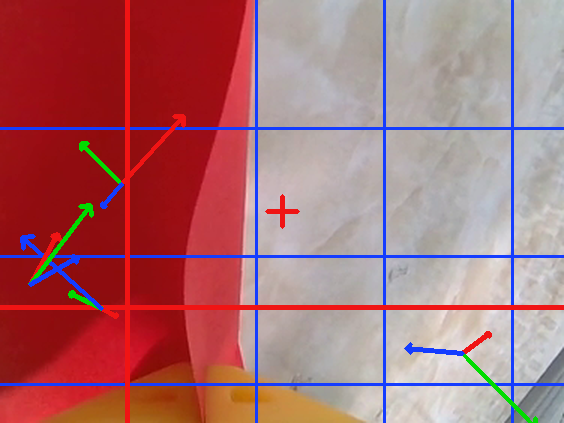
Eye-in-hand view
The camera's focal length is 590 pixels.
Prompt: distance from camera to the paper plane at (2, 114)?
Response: approximately 3.0 inches

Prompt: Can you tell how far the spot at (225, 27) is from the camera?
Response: approximately 4.0 inches

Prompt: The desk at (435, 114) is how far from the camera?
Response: approximately 7.5 inches

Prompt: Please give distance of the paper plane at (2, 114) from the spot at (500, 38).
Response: approximately 7.1 inches

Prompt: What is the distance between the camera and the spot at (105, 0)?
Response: approximately 3.2 inches

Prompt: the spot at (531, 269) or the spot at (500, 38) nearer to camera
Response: the spot at (500, 38)

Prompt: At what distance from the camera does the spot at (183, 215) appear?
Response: approximately 4.3 inches

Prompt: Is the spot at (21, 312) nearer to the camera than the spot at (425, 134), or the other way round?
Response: the spot at (21, 312)

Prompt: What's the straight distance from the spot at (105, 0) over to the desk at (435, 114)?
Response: approximately 5.2 inches

